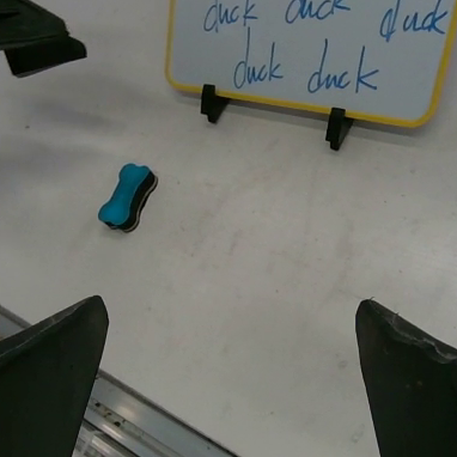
Which side of the photo, top or bottom, should a crop start from so that the blue writing at 302,6 disappears before the blue eraser at 121,212?
A: bottom
B: top
Answer: B
From the camera's viewpoint, on which side of the blue eraser at 121,212 is the blue writing at 302,6 located: left or right?
A: left
B: right
Answer: B
Reading the picture downward from its upper edge, which comes last, the blue writing at 302,6 or the blue eraser at 121,212?
A: the blue eraser
B: the blue writing
Answer: A
If this photo were printed on thin paper and viewed from the front, which side would the board at 312,36 be on, left or right?
A: left
B: right
Answer: B
Sliding the camera sideways to get the blue writing at 302,6 out of the shot quickest, which way should it move, right or left?
A: right
B: left
Answer: B
